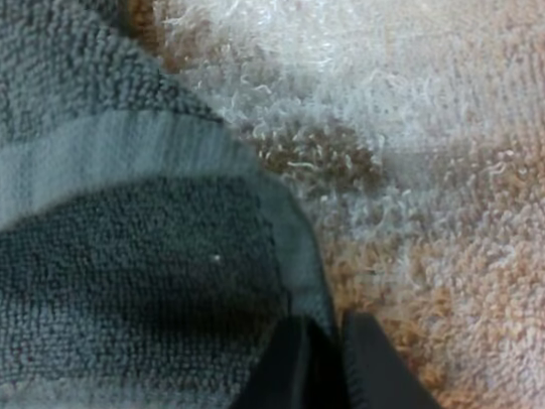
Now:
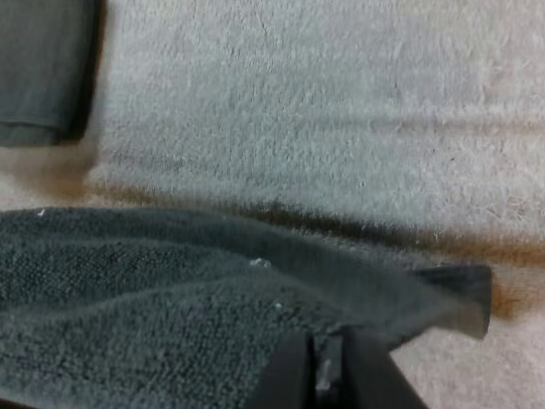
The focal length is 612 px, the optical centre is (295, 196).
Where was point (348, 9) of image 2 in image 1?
out of view
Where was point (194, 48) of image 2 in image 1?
out of view
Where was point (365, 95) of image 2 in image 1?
out of view
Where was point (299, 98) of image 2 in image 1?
out of view
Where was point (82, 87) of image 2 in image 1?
out of view
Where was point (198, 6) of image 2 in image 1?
out of view
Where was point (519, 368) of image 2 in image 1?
out of view
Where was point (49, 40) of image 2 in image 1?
out of view
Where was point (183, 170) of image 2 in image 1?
out of view
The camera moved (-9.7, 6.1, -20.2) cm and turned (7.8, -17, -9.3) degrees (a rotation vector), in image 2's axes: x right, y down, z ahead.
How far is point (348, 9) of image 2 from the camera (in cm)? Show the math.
Same point in image 1: out of view, so can't triangulate
Depth by eye ~ 42.1 cm
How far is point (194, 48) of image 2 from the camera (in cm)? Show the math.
Same point in image 1: out of view, so can't triangulate
Depth by eye ~ 49.2 cm
